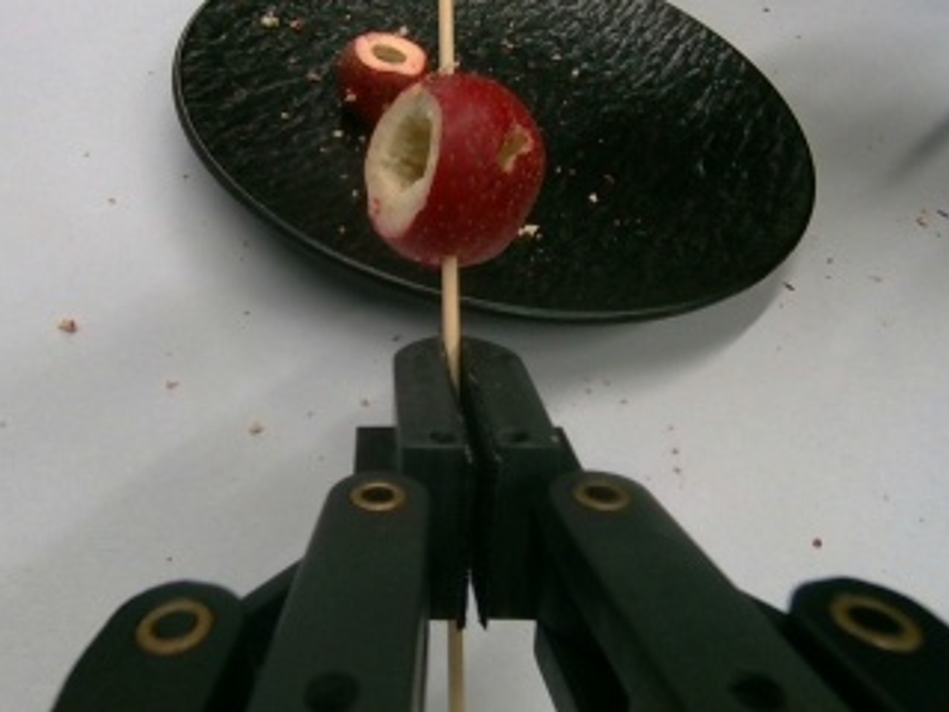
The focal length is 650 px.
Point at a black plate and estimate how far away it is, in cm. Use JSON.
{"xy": [674, 200], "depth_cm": 20.2}
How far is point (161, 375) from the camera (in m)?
0.157
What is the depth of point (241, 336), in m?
0.166
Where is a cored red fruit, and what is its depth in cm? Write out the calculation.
Pixel: (458, 155)
Edges: (409, 257), (495, 85)
Size in pixels = √((495 − 409)² + (257 − 85)²) = 192 px
Physical size ≈ 2.6 cm
Distance = focal length × physical size / size in pixels = 650 × 2.6 / 192 = 8.8 cm
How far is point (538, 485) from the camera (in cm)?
7.2
